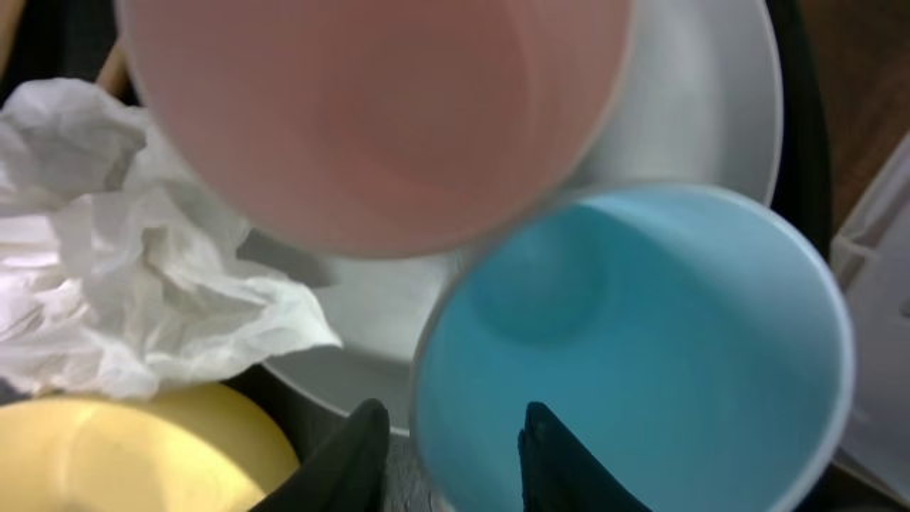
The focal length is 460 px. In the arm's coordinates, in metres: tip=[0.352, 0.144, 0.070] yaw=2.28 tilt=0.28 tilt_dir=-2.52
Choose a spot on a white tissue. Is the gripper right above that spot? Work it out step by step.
White tissue: at (140, 313)
Spot straight below the gripper: (450, 424)
Offset right in the image ≈ -0.078 m
Offset up in the image ≈ 0.017 m
Image right, in the arm's axes = (cos(yaw), sin(yaw)) = (cos(2.28), sin(2.28)) = (-0.651, 0.759)
Image up, in the arm's axes = (-sin(yaw), cos(yaw)) = (-0.759, -0.651)
Move = offset right × image right + offset up × image up = -0.078 × (-0.651, 0.759) + 0.017 × (-0.759, -0.651) = (0.038, -0.070) m
Goal = tip + move = (0.352, 0.144) + (0.038, -0.070) = (0.390, 0.074) m
Distance to move = √(0.038² + (-0.070)²) = 0.080 m
Lined up (within 0.02 m)? 0.080 ≥ 0.02, so no
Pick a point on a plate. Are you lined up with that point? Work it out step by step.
Plate: at (693, 130)
Spot straight below the gripper: (450, 424)
Offset right in the image ≈ 0.081 m
Offset up in the image ≈ 0.068 m
Image right, in the arm's axes = (cos(yaw), sin(yaw)) = (cos(2.28), sin(2.28)) = (-0.651, 0.759)
Image up, in the arm's axes = (-sin(yaw), cos(yaw)) = (-0.759, -0.651)
Move = offset right × image right + offset up × image up = 0.081 × (-0.651, 0.759) + 0.068 × (-0.759, -0.651) = (-0.104, 0.017) m
Goal = tip + move = (0.352, 0.144) + (-0.104, 0.017) = (0.248, 0.161) m
Distance to move = √((-0.104)² + 0.017²) = 0.105 m
Lined up (within 0.02 m)? 0.105 ≥ 0.02, so no
